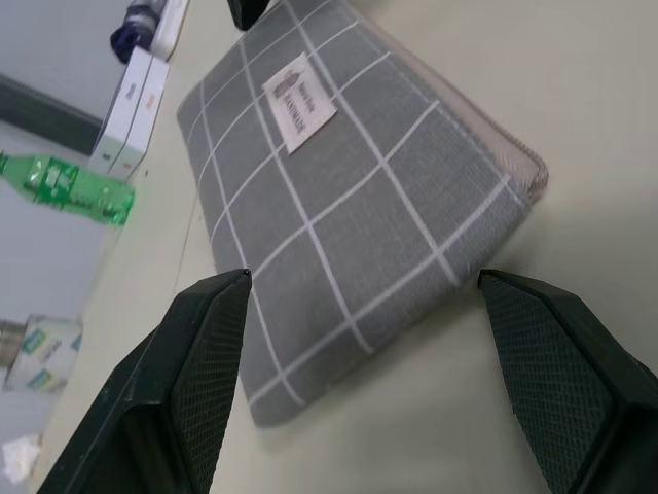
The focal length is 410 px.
Question: Would you say the point at <494, 228> sits under 140 mm away from the camera? True or false?
Answer: true

Question: The point at <82, 183> nearer to the lens than the point at <287, 343>? True or false?
Answer: false

Question: Which of the point at <555, 262> or the point at <109, 258> is the shorter distance from the camera?
Answer: point at <555, 262>

Question: How much further from the lens than the point at <373, 250> is the point at <248, 138> in mm? Number only.
Answer: 63

